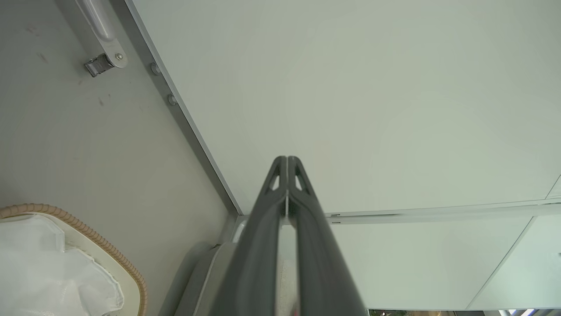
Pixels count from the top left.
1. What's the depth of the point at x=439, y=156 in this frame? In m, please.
around 0.607 metres
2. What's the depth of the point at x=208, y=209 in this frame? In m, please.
around 0.832 metres
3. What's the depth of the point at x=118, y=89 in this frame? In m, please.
around 0.521 metres
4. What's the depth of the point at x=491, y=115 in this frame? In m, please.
around 0.512 metres
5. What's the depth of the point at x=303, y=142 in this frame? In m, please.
around 0.663 metres
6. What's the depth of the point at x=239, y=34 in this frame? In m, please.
around 0.508 metres
